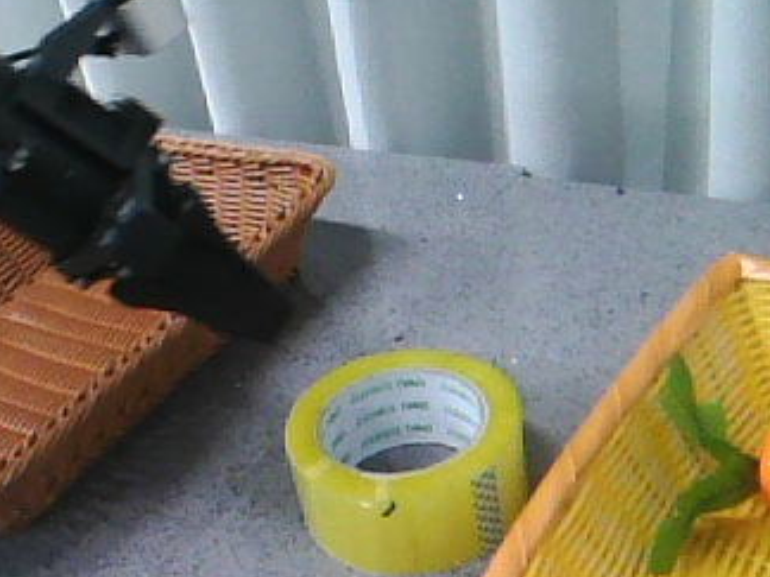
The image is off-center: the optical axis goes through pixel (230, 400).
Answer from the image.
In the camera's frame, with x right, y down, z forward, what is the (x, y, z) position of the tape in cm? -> 7.7, 0.6, 59.5
